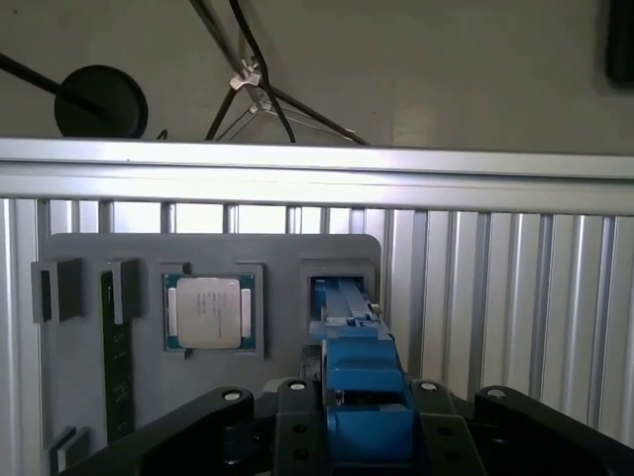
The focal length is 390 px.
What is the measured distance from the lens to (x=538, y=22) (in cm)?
103.7

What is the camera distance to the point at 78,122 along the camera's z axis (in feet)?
3.298

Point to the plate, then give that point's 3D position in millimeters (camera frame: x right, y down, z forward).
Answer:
[277,258], at (-23, 9, 238)

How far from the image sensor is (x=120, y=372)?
0.769 ft

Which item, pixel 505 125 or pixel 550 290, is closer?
pixel 550 290

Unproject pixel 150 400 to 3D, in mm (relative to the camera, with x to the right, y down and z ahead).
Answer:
(-103, 97, 242)

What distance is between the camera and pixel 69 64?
103.1 centimetres

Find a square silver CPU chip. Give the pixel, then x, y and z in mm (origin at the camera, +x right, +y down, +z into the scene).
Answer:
(209, 311), at (-62, 40, 229)

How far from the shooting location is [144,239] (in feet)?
0.783

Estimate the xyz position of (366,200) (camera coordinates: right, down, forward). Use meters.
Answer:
(0.031, -0.027, 0.247)

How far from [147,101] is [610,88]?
1.237 m

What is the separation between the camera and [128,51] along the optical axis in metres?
1.029

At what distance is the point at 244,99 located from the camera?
1003 mm

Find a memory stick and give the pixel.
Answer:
[117,366]

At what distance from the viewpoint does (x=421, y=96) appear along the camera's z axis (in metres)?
1.035

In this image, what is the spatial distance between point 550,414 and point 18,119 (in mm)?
1315

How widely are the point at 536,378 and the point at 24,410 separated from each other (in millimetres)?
333

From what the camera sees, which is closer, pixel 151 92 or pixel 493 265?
pixel 493 265

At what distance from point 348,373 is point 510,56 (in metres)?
1.186
